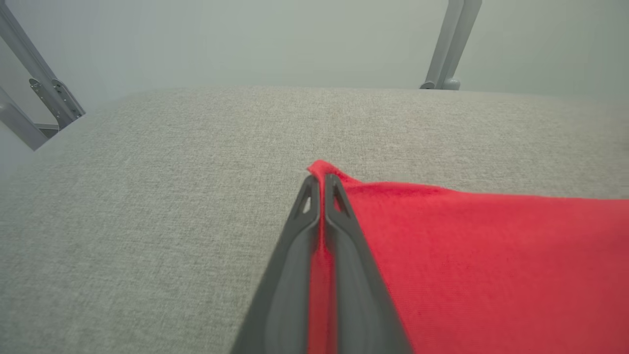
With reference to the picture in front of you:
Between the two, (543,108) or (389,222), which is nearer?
(389,222)

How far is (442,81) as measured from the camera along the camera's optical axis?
58.1cm

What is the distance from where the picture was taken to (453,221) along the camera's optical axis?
136 millimetres

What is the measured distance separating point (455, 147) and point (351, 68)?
0.429 metres

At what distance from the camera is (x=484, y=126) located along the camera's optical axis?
21.8 centimetres

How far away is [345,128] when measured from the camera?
217mm

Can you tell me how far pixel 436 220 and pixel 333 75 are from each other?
507 millimetres

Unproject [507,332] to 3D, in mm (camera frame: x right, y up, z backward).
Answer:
(84, -72, -98)

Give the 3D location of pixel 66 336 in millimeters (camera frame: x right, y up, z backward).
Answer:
(-124, -85, -108)

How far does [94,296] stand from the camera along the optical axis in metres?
0.121

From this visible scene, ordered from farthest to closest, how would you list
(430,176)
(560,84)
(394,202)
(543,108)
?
(560,84)
(543,108)
(430,176)
(394,202)

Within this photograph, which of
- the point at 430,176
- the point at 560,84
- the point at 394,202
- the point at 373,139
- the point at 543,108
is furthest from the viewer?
the point at 560,84

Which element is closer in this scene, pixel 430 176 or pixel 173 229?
pixel 173 229

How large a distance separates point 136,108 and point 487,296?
353 mm

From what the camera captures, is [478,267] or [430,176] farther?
[430,176]

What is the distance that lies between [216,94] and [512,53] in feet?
2.085

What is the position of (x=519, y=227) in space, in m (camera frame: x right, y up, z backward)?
(0.116, -0.035, -0.131)

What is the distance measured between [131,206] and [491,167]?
0.856ft

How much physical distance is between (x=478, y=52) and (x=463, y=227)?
0.571m

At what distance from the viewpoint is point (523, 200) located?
0.471 feet

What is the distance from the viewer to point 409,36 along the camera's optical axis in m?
0.505

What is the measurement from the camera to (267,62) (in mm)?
563

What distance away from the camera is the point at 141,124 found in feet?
0.783
